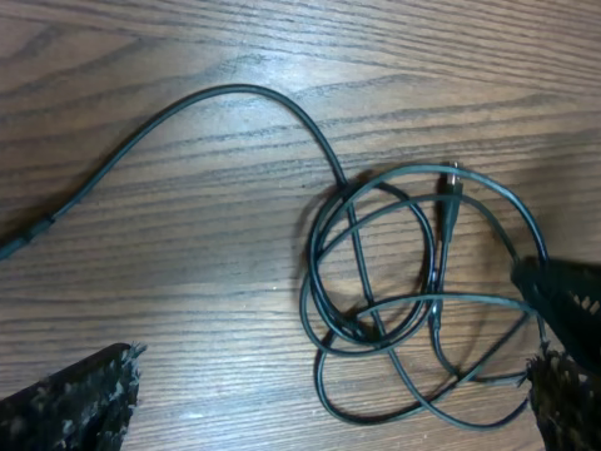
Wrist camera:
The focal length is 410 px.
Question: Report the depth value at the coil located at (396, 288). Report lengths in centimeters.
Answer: 25.6 cm.

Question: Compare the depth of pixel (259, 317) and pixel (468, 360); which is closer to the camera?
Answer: Pixel (259, 317).

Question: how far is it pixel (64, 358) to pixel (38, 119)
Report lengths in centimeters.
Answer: 11.8 cm.

